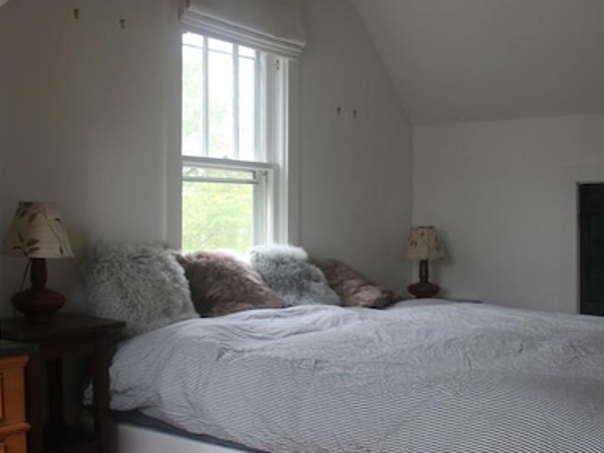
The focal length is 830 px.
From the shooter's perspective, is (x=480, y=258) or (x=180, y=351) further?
(x=480, y=258)

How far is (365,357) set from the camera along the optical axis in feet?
9.26

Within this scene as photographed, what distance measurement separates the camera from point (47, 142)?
349 centimetres

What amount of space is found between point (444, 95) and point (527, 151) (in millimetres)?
670

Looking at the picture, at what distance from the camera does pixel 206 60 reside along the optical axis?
432 centimetres

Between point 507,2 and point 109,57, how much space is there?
2.40m

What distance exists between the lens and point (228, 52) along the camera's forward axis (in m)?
4.47

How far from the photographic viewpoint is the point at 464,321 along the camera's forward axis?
148 inches

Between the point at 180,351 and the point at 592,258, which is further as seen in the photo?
the point at 592,258

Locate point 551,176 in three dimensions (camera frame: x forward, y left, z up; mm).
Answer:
(5419, -1620, 321)

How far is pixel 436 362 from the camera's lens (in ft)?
8.93

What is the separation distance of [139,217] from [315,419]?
5.31ft

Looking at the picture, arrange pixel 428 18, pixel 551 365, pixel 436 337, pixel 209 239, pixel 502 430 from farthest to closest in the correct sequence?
pixel 428 18 → pixel 209 239 → pixel 436 337 → pixel 551 365 → pixel 502 430

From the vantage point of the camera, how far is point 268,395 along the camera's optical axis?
276cm

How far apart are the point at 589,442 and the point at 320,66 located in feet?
11.0

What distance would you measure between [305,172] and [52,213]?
205cm

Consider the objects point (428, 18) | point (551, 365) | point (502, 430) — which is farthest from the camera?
point (428, 18)

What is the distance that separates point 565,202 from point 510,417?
3.35 m

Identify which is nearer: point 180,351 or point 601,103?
point 180,351

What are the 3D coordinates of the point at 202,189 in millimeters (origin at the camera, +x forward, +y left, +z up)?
(4324, 525, 194)

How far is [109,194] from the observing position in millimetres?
3739

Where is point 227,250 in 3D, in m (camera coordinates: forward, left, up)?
(4.15, 0.38, -0.12)

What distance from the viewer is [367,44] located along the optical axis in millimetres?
5466
